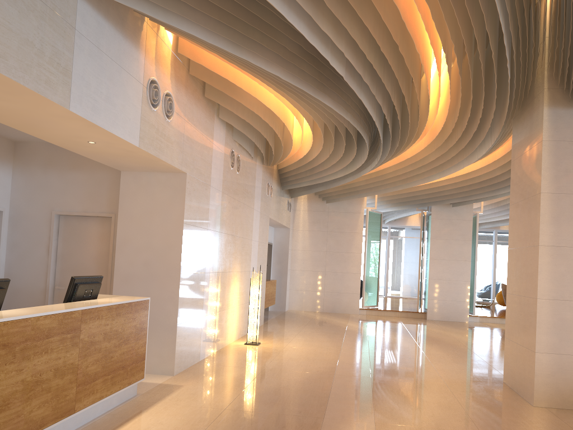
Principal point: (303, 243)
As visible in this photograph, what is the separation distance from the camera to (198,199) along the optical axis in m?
6.90

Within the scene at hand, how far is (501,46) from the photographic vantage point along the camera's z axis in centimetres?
722

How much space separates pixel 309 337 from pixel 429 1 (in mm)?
7161

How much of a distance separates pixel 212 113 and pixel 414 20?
3.32 metres

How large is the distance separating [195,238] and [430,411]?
3.74 m

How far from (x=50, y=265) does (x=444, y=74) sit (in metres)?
6.83

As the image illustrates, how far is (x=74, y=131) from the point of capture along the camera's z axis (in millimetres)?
4507

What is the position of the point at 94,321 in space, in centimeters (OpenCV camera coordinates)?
(-184, 68, 435)

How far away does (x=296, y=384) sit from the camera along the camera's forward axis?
6.22m

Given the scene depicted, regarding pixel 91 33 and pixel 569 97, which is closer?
pixel 91 33

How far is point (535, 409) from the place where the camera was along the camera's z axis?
5670 mm

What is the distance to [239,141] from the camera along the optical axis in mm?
8837

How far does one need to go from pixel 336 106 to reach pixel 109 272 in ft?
12.3

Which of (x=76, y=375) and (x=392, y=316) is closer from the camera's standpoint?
(x=76, y=375)

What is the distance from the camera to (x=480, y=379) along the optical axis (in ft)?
23.2

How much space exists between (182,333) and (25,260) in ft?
8.04

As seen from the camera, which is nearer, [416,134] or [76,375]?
[76,375]

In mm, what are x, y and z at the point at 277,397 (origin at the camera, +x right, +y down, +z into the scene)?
(-297, 1726, 5580)

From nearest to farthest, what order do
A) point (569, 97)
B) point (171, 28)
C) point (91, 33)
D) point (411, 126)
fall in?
point (91, 33) → point (171, 28) → point (569, 97) → point (411, 126)

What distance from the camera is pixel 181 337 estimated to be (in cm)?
651

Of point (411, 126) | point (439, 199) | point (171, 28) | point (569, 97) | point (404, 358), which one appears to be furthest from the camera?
point (439, 199)

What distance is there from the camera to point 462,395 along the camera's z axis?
6.13 metres

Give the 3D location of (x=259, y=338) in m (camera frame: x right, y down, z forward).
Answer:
(-0.86, 1.87, 9.79)
